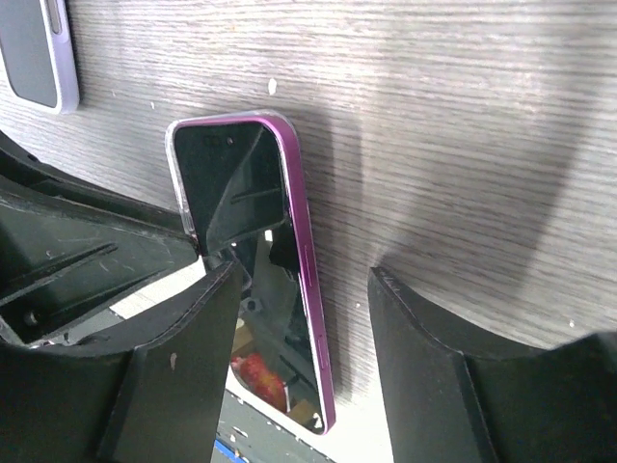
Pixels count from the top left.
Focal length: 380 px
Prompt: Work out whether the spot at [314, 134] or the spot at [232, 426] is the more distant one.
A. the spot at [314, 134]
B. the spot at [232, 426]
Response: B

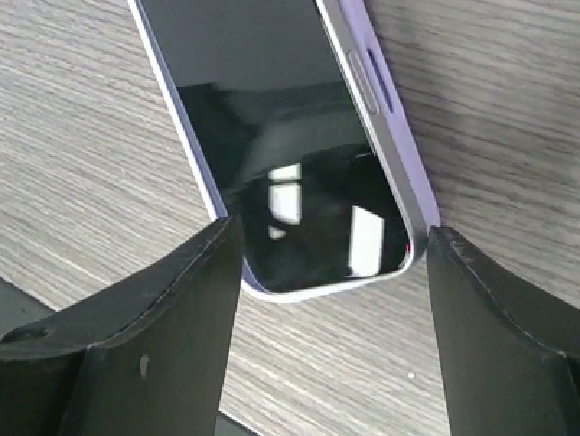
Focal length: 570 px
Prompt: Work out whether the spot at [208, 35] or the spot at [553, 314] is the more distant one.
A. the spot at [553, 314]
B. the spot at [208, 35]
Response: B

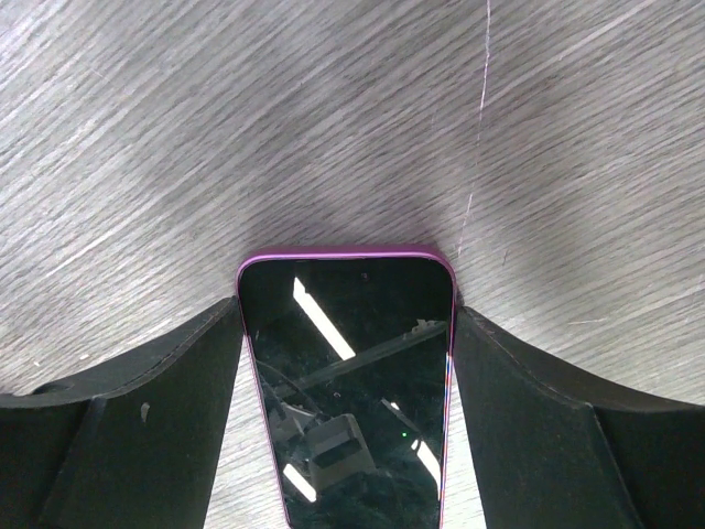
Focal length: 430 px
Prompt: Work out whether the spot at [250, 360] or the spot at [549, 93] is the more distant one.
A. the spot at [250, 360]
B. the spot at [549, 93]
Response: A

